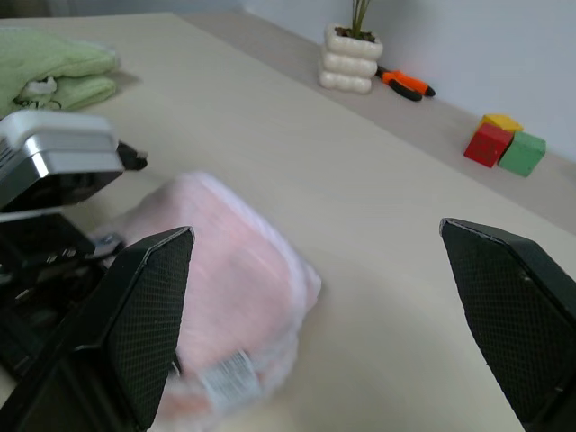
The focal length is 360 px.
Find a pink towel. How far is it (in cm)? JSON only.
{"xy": [253, 292], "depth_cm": 19.7}
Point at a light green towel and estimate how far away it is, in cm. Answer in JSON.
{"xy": [34, 56], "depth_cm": 36.9}
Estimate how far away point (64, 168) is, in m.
0.140
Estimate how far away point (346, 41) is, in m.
0.524
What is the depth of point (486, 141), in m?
0.447
